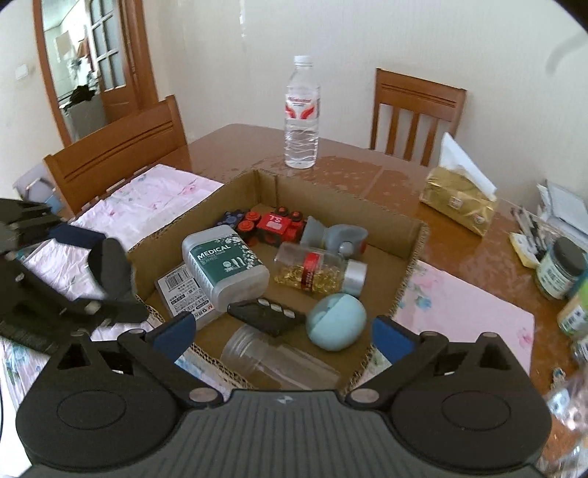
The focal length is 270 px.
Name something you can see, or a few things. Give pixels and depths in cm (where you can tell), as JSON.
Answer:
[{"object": "medical bottle", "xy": [224, 268], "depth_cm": 25.3}, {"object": "water bottle", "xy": [301, 114]}, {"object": "cardboard box", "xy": [415, 257], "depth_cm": 24.4}, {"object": "clear jar", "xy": [272, 359]}, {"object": "capsule bottle", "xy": [316, 274], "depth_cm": 26.4}, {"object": "black timer", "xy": [266, 316]}]

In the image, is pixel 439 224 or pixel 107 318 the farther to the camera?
pixel 439 224

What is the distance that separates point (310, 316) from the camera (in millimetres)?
245

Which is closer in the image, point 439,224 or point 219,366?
point 219,366

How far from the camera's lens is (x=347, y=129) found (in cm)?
120.8

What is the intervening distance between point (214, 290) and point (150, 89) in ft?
6.725

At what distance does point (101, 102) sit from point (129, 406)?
298.0 cm

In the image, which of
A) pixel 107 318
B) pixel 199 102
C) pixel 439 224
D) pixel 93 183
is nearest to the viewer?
pixel 107 318

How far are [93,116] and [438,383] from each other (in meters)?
2.994

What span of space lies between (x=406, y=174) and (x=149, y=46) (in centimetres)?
205.5

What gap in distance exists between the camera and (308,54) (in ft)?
3.425

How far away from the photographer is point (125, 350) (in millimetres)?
72

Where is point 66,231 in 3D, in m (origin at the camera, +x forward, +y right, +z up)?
(0.174, -0.182, 0.018)

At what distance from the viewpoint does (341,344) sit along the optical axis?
0.745ft

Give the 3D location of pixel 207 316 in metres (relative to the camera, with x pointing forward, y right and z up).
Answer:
(0.266, -0.078, -0.065)

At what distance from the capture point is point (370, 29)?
82.3cm

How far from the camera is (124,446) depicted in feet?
0.113

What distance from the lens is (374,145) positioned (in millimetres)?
1105
